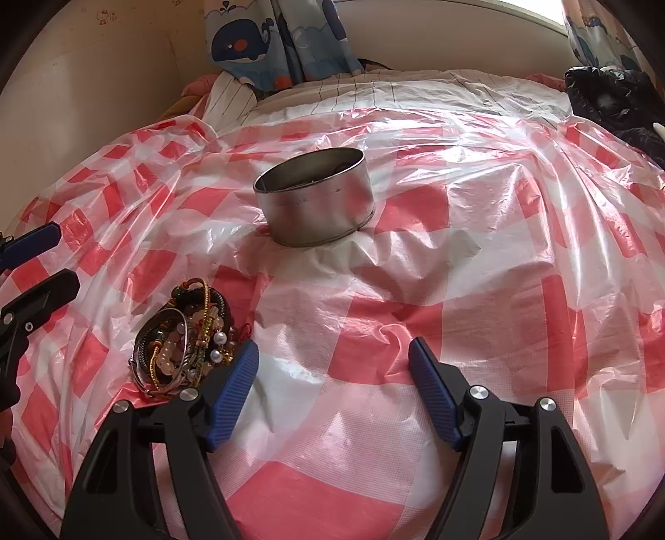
Question: By how much does the camera's distance to the spot at (307, 402) exceed its distance to the spot at (483, 390)?
Answer: Roughly 0.040 m

Question: Give the depth of the spot at (521, 106) relative to the camera.
Answer: Roughly 0.401 m

Question: How much distance separates the camera from the spot at (322, 338)?
Answer: Roughly 0.134 m

Question: Which would the camera see as farther away: the spot at (288, 453) or the spot at (442, 134)?
Answer: The spot at (442, 134)

Question: i need the depth for the spot at (210, 177)
Answer: Roughly 0.290 m

